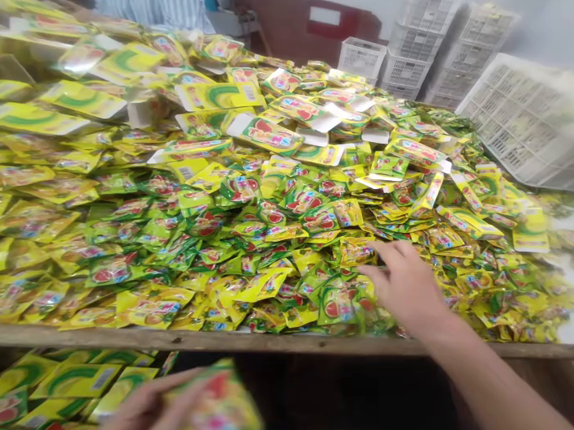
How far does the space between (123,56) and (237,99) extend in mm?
247

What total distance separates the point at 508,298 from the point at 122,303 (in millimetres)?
537

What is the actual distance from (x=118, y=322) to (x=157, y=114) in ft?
1.41

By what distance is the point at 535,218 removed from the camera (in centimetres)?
39.5

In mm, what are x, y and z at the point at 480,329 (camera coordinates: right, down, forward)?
(292, 236, 363)

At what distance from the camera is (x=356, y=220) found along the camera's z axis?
0.43 meters

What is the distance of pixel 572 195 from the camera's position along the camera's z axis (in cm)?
55.9

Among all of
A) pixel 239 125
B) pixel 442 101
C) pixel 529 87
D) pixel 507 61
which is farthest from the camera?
pixel 442 101

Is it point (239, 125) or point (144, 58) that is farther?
point (144, 58)

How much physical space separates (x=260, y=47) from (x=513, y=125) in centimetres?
340.1

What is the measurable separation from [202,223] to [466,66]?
2.88 meters

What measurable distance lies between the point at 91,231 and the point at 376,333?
0.46 m

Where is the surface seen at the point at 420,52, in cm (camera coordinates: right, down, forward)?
(118.8, -204.7, 188.6)

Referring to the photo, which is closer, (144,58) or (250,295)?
(250,295)

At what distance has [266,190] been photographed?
458 millimetres

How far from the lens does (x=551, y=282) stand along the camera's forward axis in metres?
0.40

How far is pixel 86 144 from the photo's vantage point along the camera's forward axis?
0.51 metres

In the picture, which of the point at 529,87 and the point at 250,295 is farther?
the point at 529,87

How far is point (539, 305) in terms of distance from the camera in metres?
0.36

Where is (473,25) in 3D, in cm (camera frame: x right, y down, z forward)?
(146.3, -209.2, 146.6)

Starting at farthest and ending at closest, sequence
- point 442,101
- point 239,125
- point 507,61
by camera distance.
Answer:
point 442,101
point 507,61
point 239,125

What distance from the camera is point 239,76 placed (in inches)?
21.54

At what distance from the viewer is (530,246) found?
388 millimetres
